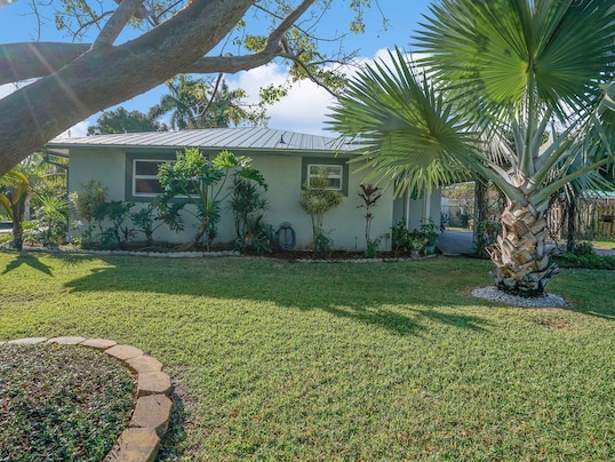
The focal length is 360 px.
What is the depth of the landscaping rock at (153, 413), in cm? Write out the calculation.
Opposite edges: (159, 394), (148, 428)
Actual size ~ 24.8 cm
Apparent size = sqrt((159 - 148)**2 + (428 - 394)**2) = 36 px
Depth = focal length * actual size / apparent size = 360 * 24.8 / 36 = 248.0 cm
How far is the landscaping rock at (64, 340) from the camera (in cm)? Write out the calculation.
Opposite edges: (47, 340), (85, 340)
Actual size ~ 36.8 cm
Apparent size = 85 - 47 = 38 px
Depth = focal length * actual size / apparent size = 360 * 36.8 / 38 = 348.6 cm
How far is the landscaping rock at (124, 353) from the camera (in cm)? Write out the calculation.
Opposite edges: (105, 352), (143, 352)
Actual size ~ 35.7 cm
Apparent size = 143 - 105 = 38 px
Depth = focal length * actual size / apparent size = 360 * 35.7 / 38 = 338.2 cm
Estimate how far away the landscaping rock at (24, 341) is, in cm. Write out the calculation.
Opposite edges: (6, 343), (48, 339)
Actual size ~ 40.9 cm
Apparent size = sqrt((48 - 6)**2 + (343 - 339)**2) = 42 px
Depth = focal length * actual size / apparent size = 360 * 40.9 / 42 = 350.6 cm
